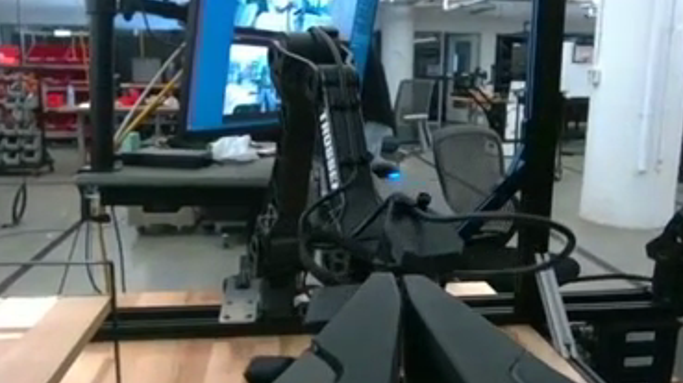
**Question:** how far pixel (389, 326) from pixel (121, 302)
Report lengths in centimetres. Answer in a sentence.
**Answer:** The segment joining pixel (389, 326) and pixel (121, 302) has a length of 85.3 centimetres.

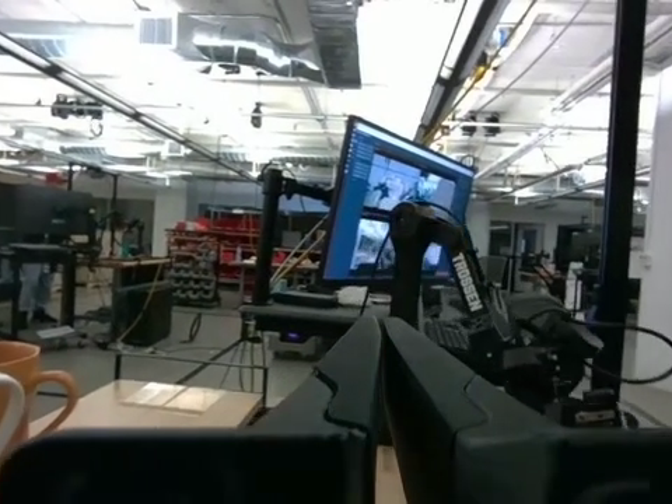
**Question:** how far pixel (244, 231) from pixel (46, 258)
Report lengths in centimetres. Answer in a sentence.
**Answer:** The segment joining pixel (244, 231) and pixel (46, 258) has a length of 195.7 centimetres.

